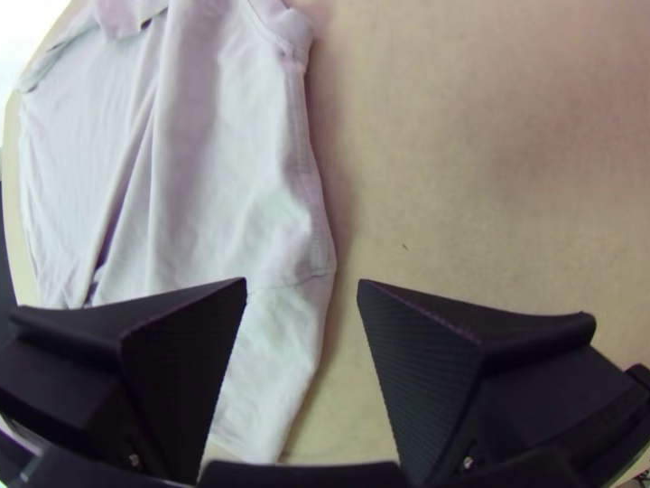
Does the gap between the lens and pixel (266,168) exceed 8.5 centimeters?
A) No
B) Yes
B

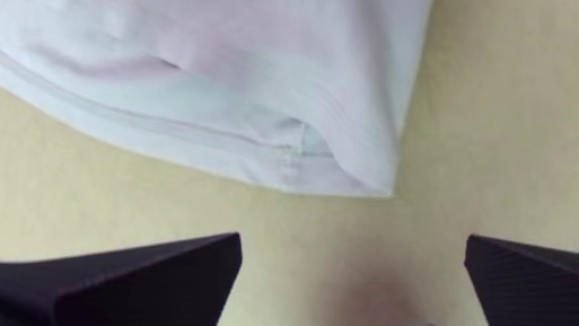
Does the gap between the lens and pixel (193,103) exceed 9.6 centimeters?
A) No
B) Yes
B

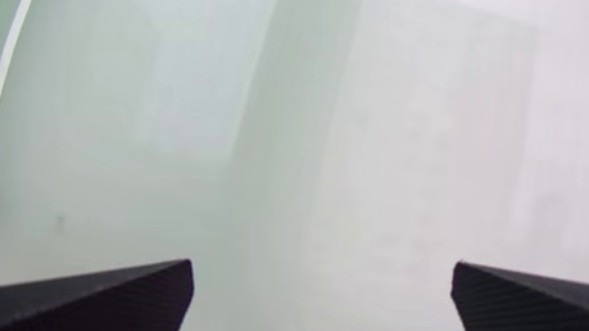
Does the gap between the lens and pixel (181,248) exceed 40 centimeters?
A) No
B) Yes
B

